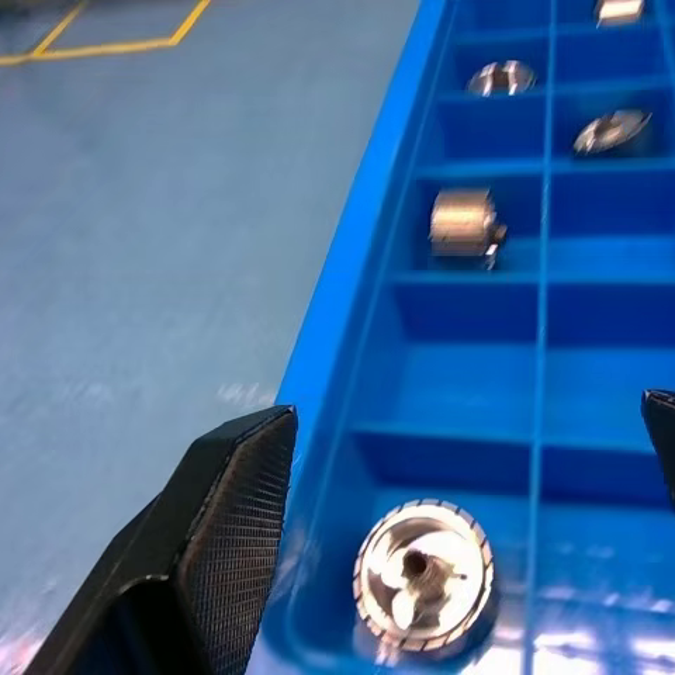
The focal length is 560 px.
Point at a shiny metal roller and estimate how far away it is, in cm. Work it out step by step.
Location: (423, 568)
Endpoints: (353, 577), (494, 577)
Span in pixels = 494 − 353 = 141 px
True span ≈ 3.6 cm
Distance from the camera = focal length × true span / span in pixels = 560 × 3.6 / 141 = 14.3 cm
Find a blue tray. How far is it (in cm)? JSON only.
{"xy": [630, 245], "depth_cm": 22.0}
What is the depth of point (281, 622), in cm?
12.2
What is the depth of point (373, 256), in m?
0.18
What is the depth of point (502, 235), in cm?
21.2
